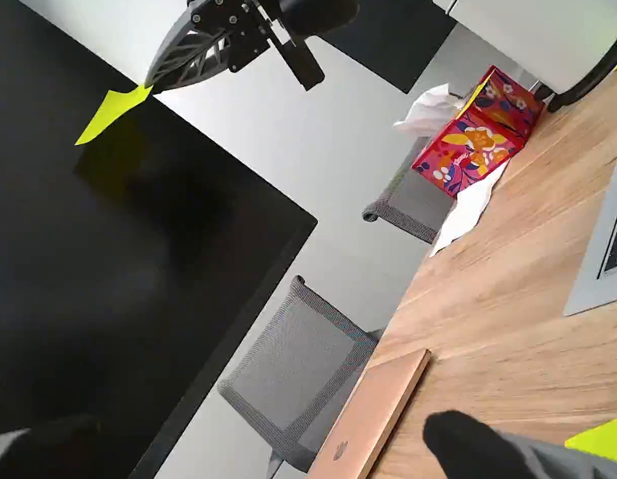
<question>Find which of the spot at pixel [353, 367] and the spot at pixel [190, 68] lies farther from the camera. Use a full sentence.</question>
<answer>Comparing the spot at pixel [190, 68] and the spot at pixel [353, 367], the more distant object is the spot at pixel [353, 367].</answer>
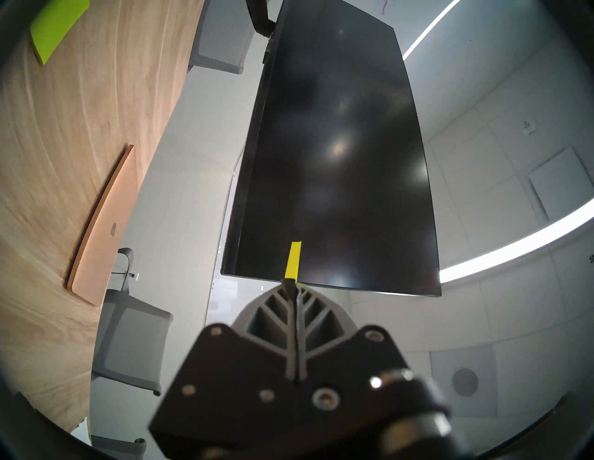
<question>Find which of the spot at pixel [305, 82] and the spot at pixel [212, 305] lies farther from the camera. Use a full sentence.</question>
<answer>Comparing the spot at pixel [212, 305] and the spot at pixel [305, 82], the more distant object is the spot at pixel [212, 305].</answer>
